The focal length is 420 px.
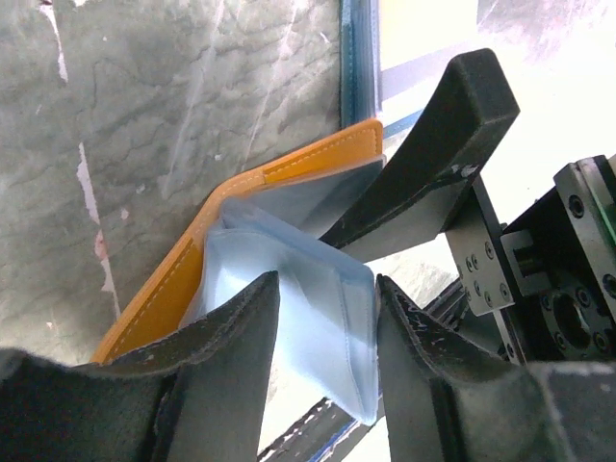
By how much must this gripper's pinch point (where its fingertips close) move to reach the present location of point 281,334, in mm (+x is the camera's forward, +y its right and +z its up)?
(16, -17, -23)

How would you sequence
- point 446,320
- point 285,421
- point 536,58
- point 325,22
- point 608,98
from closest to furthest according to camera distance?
1. point 325,22
2. point 285,421
3. point 536,58
4. point 446,320
5. point 608,98

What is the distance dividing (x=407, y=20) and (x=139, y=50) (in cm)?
11.1

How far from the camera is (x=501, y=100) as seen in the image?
0.10 m

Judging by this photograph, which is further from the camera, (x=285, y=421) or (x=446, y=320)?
(x=446, y=320)

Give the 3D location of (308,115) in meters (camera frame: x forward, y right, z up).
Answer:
(0.174, 0.001, 0.048)

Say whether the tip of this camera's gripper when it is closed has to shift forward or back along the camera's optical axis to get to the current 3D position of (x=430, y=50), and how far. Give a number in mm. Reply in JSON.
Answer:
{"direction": "forward", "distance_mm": 43}

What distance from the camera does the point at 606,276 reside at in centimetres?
9.4

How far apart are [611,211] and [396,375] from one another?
0.212 ft

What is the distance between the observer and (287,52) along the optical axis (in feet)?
0.50

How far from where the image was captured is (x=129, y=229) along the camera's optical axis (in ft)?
0.45

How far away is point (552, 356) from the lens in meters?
0.14

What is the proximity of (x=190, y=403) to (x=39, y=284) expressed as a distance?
0.09m

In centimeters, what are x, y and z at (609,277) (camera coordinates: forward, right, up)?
(9.3, 7.2, -1.1)

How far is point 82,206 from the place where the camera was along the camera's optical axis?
0.12 metres

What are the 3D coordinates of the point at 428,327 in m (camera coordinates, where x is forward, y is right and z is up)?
(0.092, 0.028, -0.022)

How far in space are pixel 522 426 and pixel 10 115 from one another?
0.393ft

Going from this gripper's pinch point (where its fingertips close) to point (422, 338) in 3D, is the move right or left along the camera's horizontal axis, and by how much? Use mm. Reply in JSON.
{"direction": "right", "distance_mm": 17}

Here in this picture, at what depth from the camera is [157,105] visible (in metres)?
0.13

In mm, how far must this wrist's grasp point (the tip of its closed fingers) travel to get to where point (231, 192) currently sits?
49

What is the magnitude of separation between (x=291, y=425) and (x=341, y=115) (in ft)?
0.69

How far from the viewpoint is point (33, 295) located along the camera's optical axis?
0.12 metres

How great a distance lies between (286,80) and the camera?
15.7 centimetres

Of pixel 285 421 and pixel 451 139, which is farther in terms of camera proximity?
pixel 285 421

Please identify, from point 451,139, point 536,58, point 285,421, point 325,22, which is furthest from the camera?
point 536,58

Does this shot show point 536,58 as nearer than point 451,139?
No
